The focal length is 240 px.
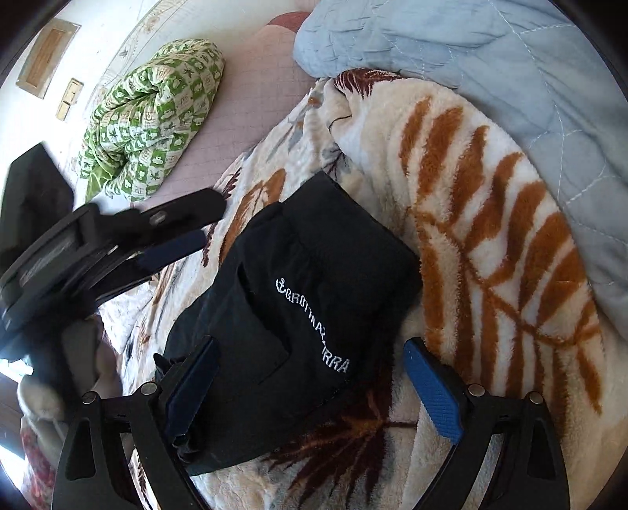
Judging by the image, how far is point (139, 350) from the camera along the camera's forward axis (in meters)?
0.495

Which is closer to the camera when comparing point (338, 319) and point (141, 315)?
point (338, 319)

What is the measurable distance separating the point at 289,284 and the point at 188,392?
79 mm

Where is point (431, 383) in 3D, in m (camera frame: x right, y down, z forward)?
(0.044, 0.041, 0.074)

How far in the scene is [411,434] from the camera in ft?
0.288

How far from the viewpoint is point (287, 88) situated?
1.329 ft

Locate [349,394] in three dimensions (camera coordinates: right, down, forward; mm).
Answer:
(21, 66, 115)

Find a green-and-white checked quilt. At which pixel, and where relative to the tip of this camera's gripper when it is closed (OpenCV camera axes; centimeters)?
(153, 117), offset (-29.0, -31.9, 17.9)

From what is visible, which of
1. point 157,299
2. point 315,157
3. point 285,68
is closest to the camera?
point 315,157

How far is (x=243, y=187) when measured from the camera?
364 millimetres

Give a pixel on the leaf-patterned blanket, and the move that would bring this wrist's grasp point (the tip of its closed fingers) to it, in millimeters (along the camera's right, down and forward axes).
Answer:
[483,243], offset (60, -46, -60)

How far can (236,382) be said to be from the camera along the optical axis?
0.563ft

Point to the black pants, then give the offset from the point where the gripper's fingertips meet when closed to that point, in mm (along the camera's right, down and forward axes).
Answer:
(314, 290), offset (1, -26, -7)

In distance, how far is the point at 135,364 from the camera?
493 millimetres

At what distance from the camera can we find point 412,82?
9.3cm

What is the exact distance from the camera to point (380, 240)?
0.105 m

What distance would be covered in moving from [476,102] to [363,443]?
0.189m

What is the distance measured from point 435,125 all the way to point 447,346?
8.9cm

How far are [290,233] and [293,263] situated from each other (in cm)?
1.9

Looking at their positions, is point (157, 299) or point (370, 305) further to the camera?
point (157, 299)
